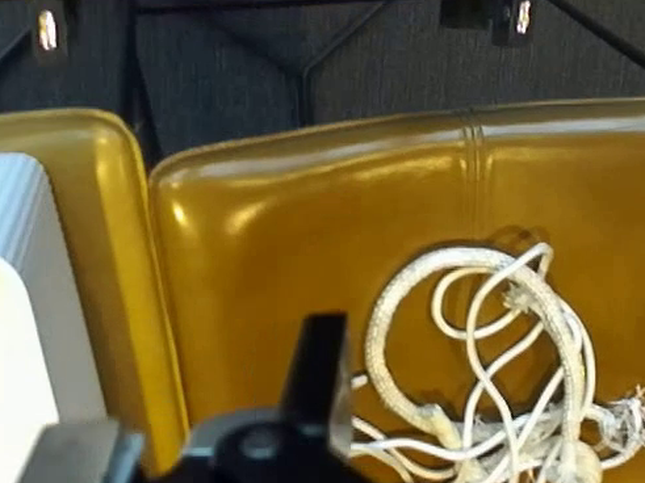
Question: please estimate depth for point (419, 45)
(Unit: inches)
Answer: approx. 51.5 in

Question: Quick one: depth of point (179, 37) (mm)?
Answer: approx. 1258 mm

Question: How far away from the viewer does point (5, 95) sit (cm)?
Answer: approx. 127.5 cm

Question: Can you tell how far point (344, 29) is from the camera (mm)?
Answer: approx. 1286 mm

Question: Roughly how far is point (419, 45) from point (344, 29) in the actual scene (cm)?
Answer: approx. 10.5 cm

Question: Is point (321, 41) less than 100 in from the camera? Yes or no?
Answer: yes

